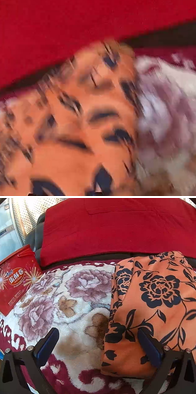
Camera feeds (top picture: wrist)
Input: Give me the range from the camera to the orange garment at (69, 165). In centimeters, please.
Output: About 12.1 cm.
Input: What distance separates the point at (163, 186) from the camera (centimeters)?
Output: About 13.4 cm.
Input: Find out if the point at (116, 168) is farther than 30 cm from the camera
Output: No.
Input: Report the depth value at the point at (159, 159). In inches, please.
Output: About 6.2 in.
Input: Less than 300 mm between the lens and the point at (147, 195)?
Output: Yes.
